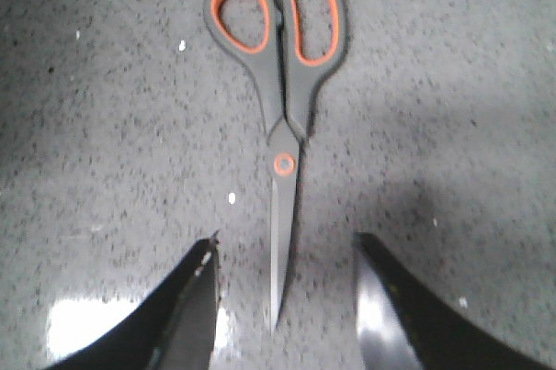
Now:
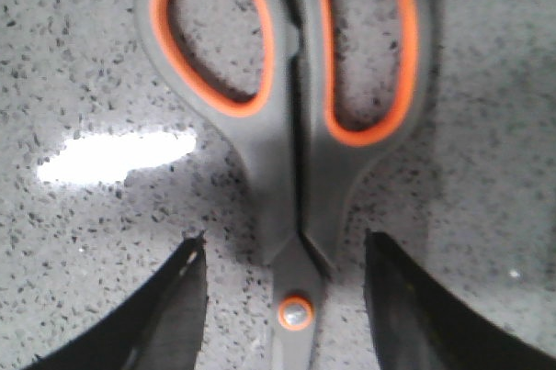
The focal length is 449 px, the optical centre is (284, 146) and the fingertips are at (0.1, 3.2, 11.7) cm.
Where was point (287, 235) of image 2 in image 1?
[278, 117]
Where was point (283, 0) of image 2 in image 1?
[273, 1]
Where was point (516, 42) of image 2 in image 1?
[390, 22]
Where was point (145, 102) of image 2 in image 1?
[203, 57]
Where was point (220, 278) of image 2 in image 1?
[240, 156]
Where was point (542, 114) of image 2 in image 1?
[411, 56]
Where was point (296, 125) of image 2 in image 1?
[281, 62]
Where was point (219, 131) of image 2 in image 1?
[241, 63]
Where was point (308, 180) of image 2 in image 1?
[288, 84]
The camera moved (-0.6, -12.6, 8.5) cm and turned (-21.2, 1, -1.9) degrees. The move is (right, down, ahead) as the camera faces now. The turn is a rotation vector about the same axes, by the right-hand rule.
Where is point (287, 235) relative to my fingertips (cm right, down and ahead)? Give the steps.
Match in image 1: (278, 117)
Lens distortion: small
With the camera's turn undone = (278, 117) rotated by (21.2, -1, 1.9) degrees = (273, -63)
Parallax in y = -63 - 235 = -298 px
Pixels from centre = -63 - 146 = -209 px
Depth = (focal length * move down - pixels from centre * move ahead) / parallax = (449 * (-12.6) - (-209) * 8.5) / (-298) = (-5657.4 - (-1776.5)) / (-298) = -3880.9 / (-298) = 13.0 cm
Right of the camera = (x - centre x) * depth / focal length = (287 - 284) * 13.0 / 449 = 0.1 cm
Down from the camera = (y - centre y) * depth / focal length = (235 - 146) * 13.0 / 449 = 2.6 cm
Offset = (right, down, depth) - fingertips = (0.1, 2.6, 13.0) - (0.1, 3.2, 11.7) = (0.0, -0.6, 1.3) cm
Is that point where the fingertips would close? maybe
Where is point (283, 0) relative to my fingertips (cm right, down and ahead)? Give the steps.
Match in image 1: (273, 1)
Lens distortion: small
With the camera's turn undone = (273, 1) rotated by (21.2, -1, 1.9) degrees = (271, -220)
Parallax in y = -220 - 0 = -220 px
Pixels from centre = -220 - 146 = -366 px
Depth = (focal length * move down - pixels from centre * move ahead) / parallax = (449 * (-12.6) - (-366) * 8.5) / (-220) = (-5657.4 - (-3111)) / (-220) = -2546.4 / (-220) = 11.6 cm
Right of the camera = (x - centre x) * depth / focal length = (283 - 284) * 11.6 / 449 = 0.0 cm
Down from the camera = (y - centre y) * depth / focal length = (0 - 146) * 11.6 / 449 = -3.8 cm
Offset = (right, down, depth) - fingertips = (0.0, -3.8, 11.6) - (0.1, 3.2, 11.7) = (-0.1, -7.0, -0.1) cm
Is that point where the fingertips would close? no
